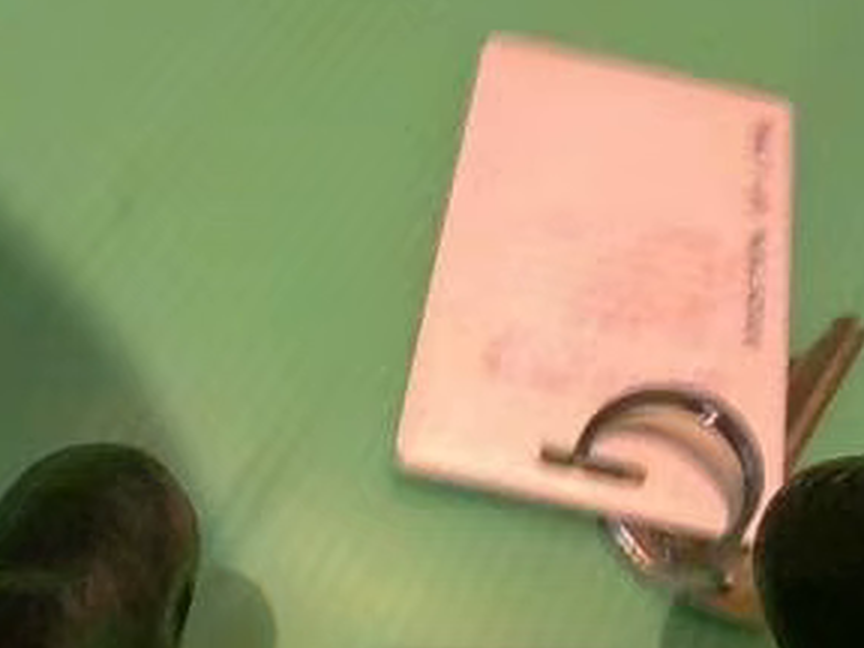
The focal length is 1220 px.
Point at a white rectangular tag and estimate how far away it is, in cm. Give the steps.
Pixel: (613, 301)
Endpoints: (439, 250), (788, 325)
Span in the image = sqrt((788 - 439)^2 + (325 - 250)^2) = 357 px
Physical span: about 4.9 cm
Distance from the camera = focal length * physical span / span in the image = 1220 * 4.9 / 357 = 16.7 cm
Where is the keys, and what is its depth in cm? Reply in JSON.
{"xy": [733, 478], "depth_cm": 15.1}
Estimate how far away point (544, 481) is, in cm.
14.9
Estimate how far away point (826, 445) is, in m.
0.16
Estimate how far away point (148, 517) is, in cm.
9.2
